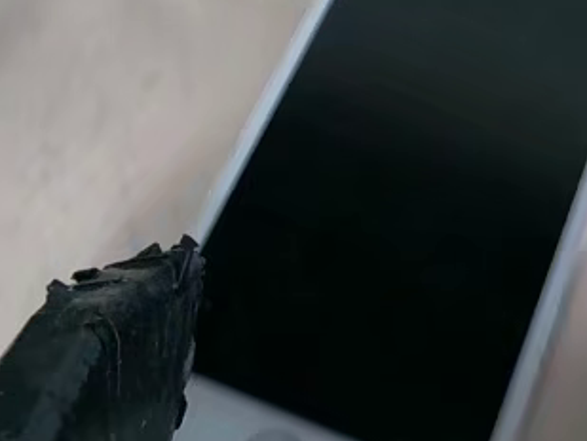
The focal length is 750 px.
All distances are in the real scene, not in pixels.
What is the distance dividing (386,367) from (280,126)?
0.144ft

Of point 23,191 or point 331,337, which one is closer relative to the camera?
point 331,337

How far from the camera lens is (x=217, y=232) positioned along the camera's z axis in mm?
115

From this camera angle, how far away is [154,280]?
89 mm

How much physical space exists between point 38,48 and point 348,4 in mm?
62

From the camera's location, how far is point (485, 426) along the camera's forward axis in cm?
9.1

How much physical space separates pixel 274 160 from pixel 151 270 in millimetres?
33

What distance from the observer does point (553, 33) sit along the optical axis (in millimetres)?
112

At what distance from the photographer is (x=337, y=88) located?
0.393ft

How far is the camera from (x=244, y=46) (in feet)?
0.441

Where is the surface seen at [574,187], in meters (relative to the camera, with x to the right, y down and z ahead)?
(0.039, -0.005, 0.102)

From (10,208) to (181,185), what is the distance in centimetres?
3.2

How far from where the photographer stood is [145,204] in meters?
0.128

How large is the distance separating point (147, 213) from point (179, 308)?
3.7 centimetres

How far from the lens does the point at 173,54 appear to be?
0.457 ft

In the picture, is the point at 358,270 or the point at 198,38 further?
the point at 198,38

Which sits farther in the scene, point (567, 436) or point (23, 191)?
point (23, 191)

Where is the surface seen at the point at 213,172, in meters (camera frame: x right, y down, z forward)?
(-0.013, -0.008, 0.126)

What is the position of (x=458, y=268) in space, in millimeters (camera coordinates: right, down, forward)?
(23, 7, 101)

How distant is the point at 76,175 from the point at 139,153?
1.2 centimetres

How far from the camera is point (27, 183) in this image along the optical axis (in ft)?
0.449
